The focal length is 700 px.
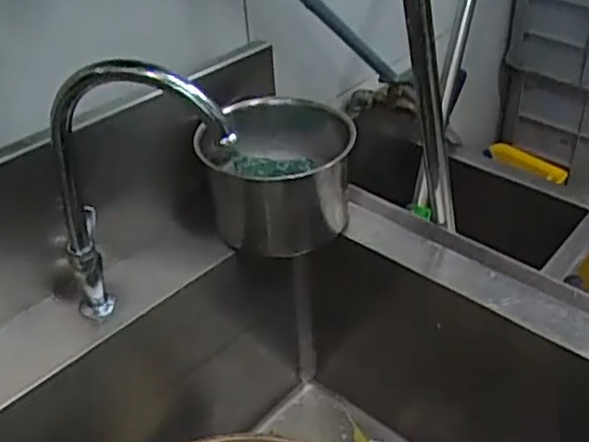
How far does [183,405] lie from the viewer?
86.0 centimetres

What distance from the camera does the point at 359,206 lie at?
0.844 m

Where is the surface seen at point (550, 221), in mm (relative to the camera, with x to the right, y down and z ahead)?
(442, 1, 1190)

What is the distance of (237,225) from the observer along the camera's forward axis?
0.770 meters

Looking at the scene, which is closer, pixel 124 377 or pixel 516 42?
pixel 124 377

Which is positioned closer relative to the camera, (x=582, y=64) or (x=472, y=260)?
(x=472, y=260)

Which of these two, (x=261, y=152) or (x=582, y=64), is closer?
(x=261, y=152)

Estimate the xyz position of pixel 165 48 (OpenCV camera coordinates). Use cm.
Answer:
(-17.5, -23.5, 96.7)

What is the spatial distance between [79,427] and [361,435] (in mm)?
379

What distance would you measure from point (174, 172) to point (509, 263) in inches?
15.51

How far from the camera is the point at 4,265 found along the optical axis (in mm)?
735

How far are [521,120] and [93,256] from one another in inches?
45.82

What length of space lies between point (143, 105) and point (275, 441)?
415mm

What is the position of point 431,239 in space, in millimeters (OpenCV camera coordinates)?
(156, 21, 795)

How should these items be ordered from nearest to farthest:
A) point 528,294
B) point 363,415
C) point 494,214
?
point 528,294
point 363,415
point 494,214

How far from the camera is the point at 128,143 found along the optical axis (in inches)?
29.91

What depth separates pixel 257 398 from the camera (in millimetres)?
926

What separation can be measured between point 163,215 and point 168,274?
0.227 ft

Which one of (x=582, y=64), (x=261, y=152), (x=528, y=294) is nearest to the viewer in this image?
(x=528, y=294)

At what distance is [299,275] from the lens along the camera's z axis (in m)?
0.808

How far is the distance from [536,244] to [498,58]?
1.729 ft

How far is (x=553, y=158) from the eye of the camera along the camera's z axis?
60.89 inches

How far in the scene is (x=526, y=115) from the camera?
1.542m
